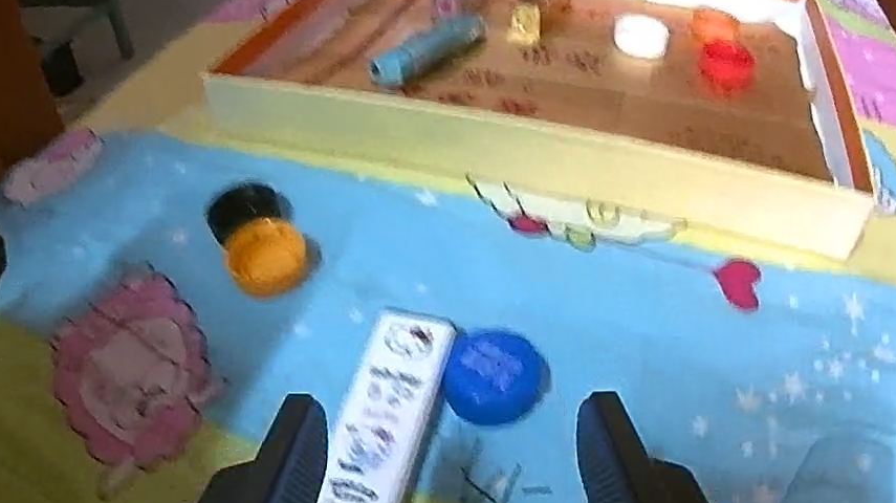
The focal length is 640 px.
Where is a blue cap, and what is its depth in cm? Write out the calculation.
Pixel: (495, 373)
Endpoints: (442, 378), (545, 378)
Apparent size = 545 - 442 = 103 px
Physical size ~ 3.1 cm
Depth = focal length * physical size / apparent size = 640 * 3.1 / 103 = 19.3 cm
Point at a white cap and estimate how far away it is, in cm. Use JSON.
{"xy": [640, 38], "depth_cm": 33.5}
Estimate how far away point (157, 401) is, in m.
0.198
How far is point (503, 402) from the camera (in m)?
0.183
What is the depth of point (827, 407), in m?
0.185
